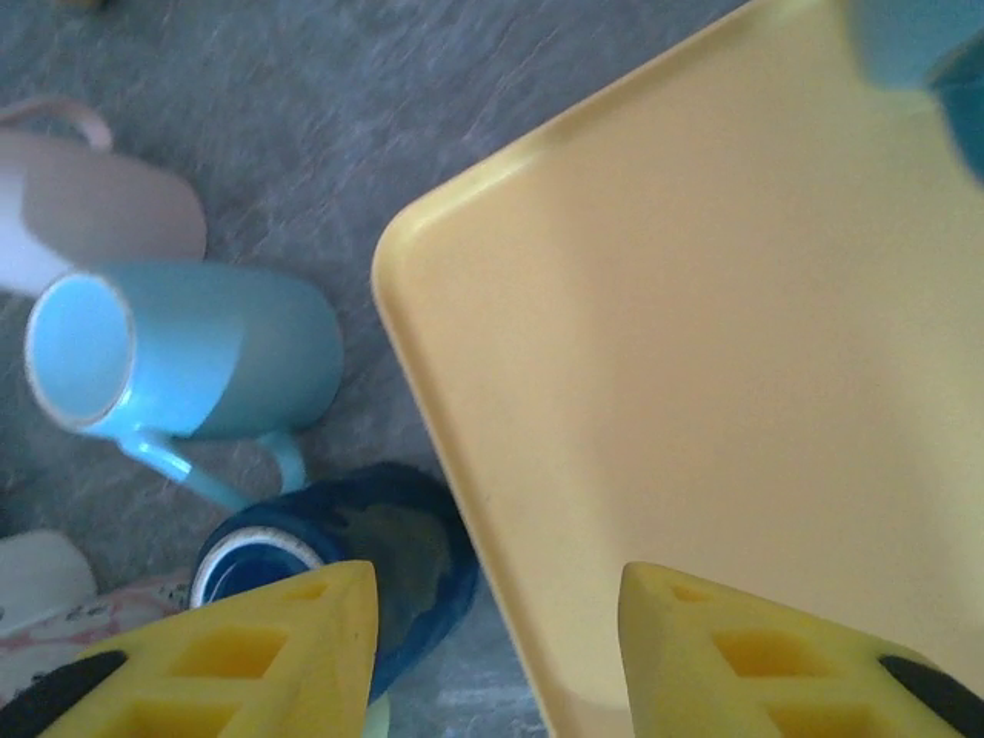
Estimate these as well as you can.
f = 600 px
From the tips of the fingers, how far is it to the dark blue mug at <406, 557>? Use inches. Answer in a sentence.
Measured at the fingertips, my distance to the dark blue mug at <406, 557> is 5.5 in.
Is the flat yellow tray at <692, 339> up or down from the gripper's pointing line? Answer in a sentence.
In the end effector's frame, the vertical direction toward the flat yellow tray at <692, 339> is down.
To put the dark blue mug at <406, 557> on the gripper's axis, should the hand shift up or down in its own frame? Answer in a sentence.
In the gripper's frame, pointing straight at the dark blue mug at <406, 557> requires the gripper to move down.
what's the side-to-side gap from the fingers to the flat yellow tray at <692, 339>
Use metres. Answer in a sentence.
The left/right gap between the gripper fingers and the flat yellow tray at <692, 339> measures 0.077 m to the right.
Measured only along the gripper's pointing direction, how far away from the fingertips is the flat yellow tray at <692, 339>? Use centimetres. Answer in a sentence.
Counting only the direction the gripper points, the flat yellow tray at <692, 339> is ahead of the jaw tips by 15.0 cm.
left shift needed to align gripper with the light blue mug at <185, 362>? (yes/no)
yes
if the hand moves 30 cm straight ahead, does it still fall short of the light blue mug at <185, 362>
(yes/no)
no
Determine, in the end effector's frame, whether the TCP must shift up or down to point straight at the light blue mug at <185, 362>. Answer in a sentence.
In the gripper's frame, the vertical direction toward the light blue mug at <185, 362> is down.
